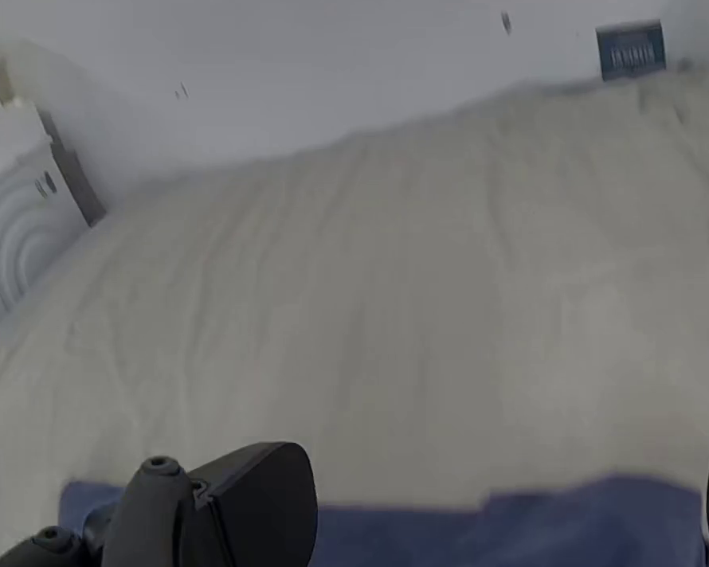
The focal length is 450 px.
distance camera point (621, 352)
Round it. Tell me briefly.
I'd estimate 34 cm.
In terms of depth, which comes first from the camera: point (587, 443) or point (678, 214)? Tell me briefly.
Point (587, 443) is closer.
What's the camera-distance offset of point (124, 179) beyond point (299, 383)? Round it. Tell me briefly.
Looks like 109 cm.
How far is point (124, 179) located from point (678, 214)? Round it. Tell me briefly.
Best guess: 173 cm.
Could you estimate how far point (425, 81) is from the camera? Round it. Tell me briefly.
Looks like 109 cm.
Point (515, 91) — depth? Round it. Tell me briefly.
It's 104 cm away.
